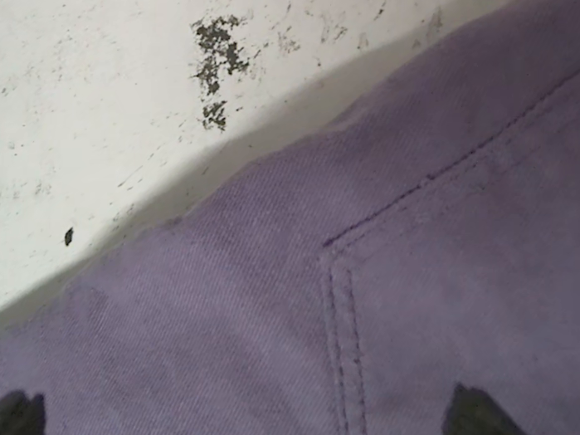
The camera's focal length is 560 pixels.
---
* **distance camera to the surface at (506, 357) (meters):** 0.18
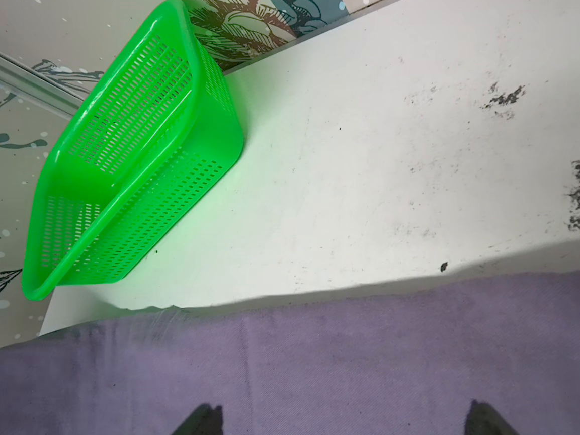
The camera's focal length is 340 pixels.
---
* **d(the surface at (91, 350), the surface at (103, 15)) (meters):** 0.45
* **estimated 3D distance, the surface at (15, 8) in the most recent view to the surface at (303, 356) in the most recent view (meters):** 0.66
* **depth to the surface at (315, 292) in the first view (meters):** 0.19
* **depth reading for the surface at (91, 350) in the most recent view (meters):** 0.47
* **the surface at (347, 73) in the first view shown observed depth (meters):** 0.21
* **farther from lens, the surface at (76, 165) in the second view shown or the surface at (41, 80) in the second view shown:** surface at (41, 80) in the second view shown
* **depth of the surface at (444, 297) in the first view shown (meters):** 0.18
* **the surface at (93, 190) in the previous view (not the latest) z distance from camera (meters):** 0.25
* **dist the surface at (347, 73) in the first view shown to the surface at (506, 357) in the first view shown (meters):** 0.10
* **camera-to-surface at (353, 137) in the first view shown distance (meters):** 0.18
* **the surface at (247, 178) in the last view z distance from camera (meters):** 0.43
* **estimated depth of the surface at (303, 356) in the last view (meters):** 0.29
